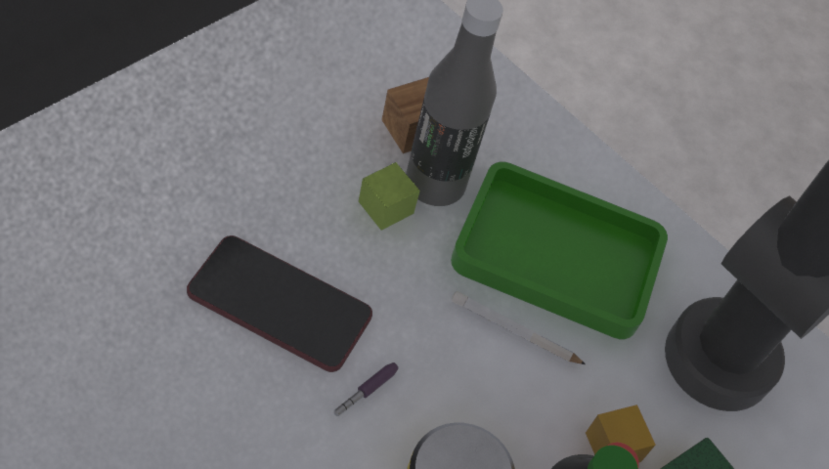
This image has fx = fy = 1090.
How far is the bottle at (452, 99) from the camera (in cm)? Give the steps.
True size: about 5.9 cm
Opposite edges: (425, 93), (491, 109)
Apparent size = sqrt((491 - 425)^2 + (109 - 93)^2) = 68 px
Distance = focal length * true size / apparent size = 1090 * 5.9 / 68 = 94.6 cm
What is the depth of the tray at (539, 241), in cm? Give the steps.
True size: about 18.1 cm
Opposite edges: (469, 213), (653, 287)
Apparent size = sqrt((653 - 469)^2 + (287 - 213)^2) = 198 px
Distance = focal length * true size / apparent size = 1090 * 18.1 / 198 = 99.6 cm
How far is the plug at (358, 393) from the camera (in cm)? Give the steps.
True size: about 6.7 cm
Opposite edges: (335, 413), (396, 364)
Apparent size = sqrt((396 - 335)^2 + (413 - 364)^2) = 78 px
Distance = focal length * true size / apparent size = 1090 * 6.7 / 78 = 93.6 cm
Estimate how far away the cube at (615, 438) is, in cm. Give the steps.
True size: about 4.9 cm
Opposite edges: (592, 449), (646, 426)
Apparent size = sqrt((646 - 592)^2 + (449 - 426)^2) = 59 px
Distance = focal length * true size / apparent size = 1090 * 4.9 / 59 = 90.5 cm
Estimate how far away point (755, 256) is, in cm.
83.1
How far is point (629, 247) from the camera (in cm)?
103.9
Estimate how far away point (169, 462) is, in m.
0.86
